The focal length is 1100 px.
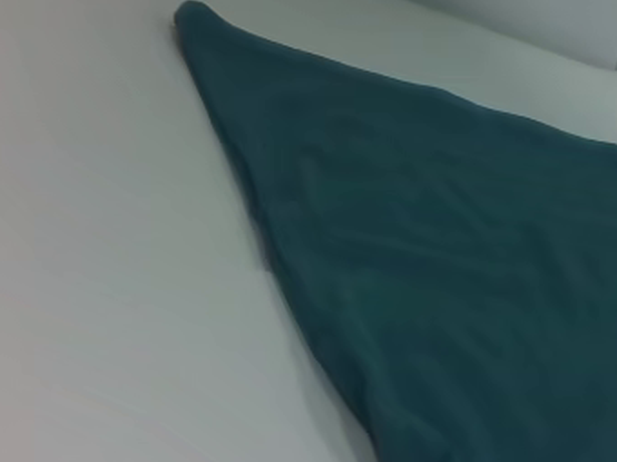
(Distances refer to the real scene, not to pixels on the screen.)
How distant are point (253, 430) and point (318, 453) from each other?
20 millimetres

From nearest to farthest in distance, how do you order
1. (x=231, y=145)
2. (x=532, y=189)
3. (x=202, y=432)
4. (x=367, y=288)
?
(x=202, y=432), (x=367, y=288), (x=231, y=145), (x=532, y=189)

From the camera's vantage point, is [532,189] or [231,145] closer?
[231,145]

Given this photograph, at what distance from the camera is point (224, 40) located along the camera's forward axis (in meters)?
0.630

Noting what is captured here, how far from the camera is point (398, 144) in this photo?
586 mm

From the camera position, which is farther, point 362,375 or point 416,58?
point 416,58

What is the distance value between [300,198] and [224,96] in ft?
0.341

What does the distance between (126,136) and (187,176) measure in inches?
1.39

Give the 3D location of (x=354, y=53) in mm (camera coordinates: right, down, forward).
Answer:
(31, -119, 742)

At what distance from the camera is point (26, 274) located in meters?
0.348

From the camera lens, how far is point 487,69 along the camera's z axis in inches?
33.40

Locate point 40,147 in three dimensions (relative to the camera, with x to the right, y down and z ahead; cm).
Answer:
(-10.2, -3.2, 43.3)

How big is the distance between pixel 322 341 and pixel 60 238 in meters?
0.094

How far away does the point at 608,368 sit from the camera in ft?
1.424

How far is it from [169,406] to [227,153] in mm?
208

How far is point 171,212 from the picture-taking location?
0.423 metres

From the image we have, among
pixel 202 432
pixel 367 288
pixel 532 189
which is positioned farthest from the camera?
pixel 532 189

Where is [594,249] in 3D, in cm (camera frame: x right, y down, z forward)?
(14.5, 0.9, 55.5)

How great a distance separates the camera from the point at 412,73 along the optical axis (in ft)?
2.460

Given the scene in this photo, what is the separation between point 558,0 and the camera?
101.0cm

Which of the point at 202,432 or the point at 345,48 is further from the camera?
the point at 345,48

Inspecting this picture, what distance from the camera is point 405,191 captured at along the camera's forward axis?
1.724 feet

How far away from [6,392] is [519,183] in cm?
37.4
